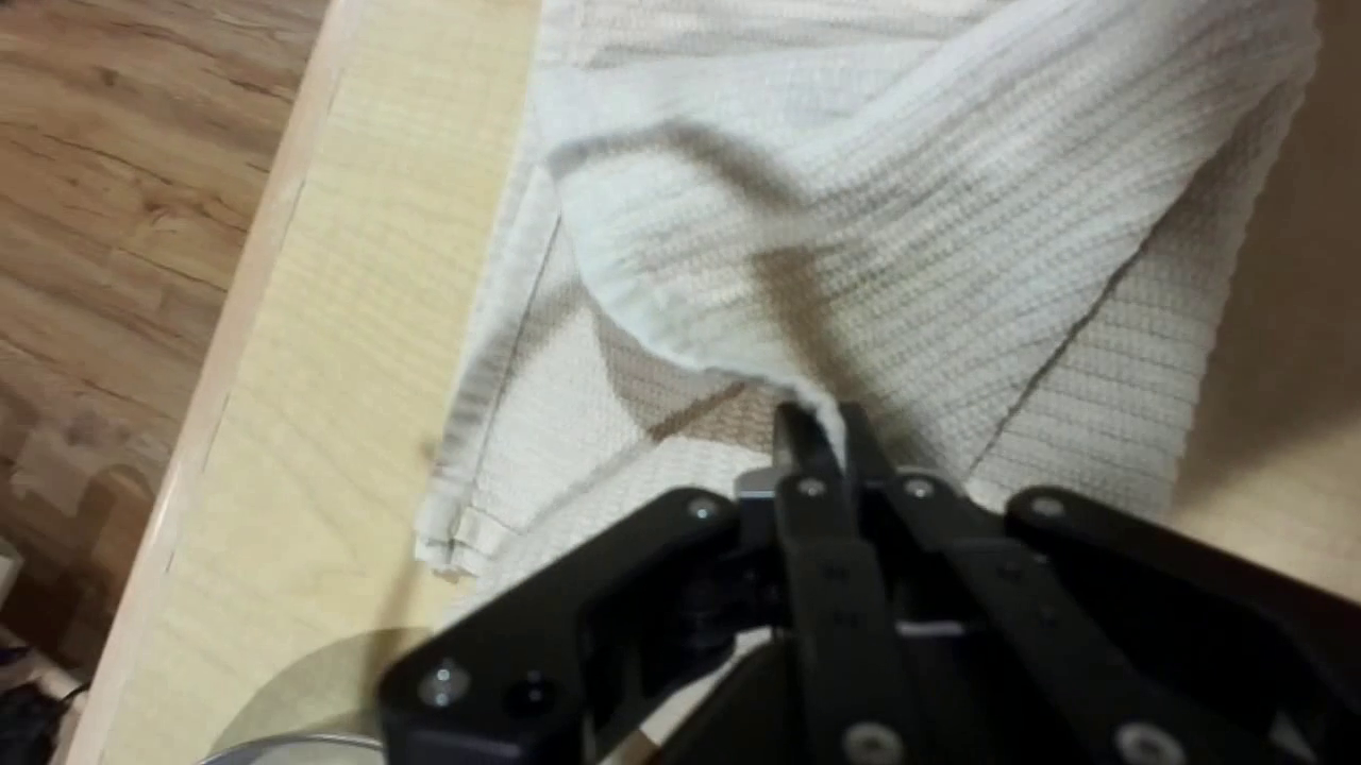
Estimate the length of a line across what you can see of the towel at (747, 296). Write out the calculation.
Real size: about 19.0 cm
Opposite edges: (479, 296), (1225, 296)
Apparent size = 1225 - 479 = 746 px
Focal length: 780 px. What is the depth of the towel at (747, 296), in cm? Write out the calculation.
Distance from the camera = focal length * real size / apparent size = 780 * 19.0 / 746 = 19.9 cm
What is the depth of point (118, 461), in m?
1.304
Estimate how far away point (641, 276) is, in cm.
18.8
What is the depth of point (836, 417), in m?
0.163
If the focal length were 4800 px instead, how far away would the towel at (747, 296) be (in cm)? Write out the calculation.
Distance from the camera = focal length * real size / apparent size = 4800 * 19.0 / 746 = 122.3 cm
